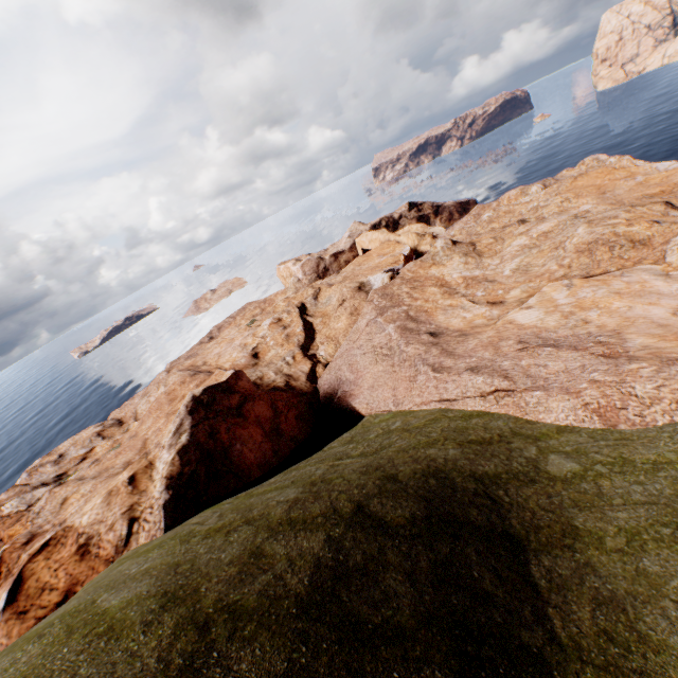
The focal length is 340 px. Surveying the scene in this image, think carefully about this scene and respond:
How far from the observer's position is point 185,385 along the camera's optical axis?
3931 centimetres

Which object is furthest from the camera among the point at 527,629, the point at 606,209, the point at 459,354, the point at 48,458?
the point at 48,458

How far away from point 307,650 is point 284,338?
127 ft

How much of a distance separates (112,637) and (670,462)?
17.5 meters

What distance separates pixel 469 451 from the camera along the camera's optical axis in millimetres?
15234

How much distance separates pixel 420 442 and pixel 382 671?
36.8 ft

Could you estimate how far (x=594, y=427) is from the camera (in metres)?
15.4

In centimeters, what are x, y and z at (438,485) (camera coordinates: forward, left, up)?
(1248, -365, -540)

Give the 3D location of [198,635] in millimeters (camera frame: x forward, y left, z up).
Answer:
(6789, 2811, -5930)

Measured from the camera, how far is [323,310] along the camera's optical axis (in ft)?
163

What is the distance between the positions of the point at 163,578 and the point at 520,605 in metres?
8.83

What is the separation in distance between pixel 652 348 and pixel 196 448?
78.3 feet

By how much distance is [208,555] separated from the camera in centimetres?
929

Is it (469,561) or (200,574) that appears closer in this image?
(200,574)

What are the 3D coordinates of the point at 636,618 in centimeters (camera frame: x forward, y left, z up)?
(797, -699, -656)

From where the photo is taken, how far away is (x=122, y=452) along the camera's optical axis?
2483 centimetres

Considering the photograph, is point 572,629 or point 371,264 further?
point 371,264

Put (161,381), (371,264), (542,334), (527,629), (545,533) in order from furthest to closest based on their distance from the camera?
(371,264)
(161,381)
(542,334)
(545,533)
(527,629)

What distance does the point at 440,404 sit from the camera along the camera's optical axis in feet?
72.2

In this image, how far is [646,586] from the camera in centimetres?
859

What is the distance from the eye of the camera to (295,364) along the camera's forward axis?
38625 millimetres

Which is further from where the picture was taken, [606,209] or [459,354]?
[606,209]

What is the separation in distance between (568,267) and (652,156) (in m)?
65.9
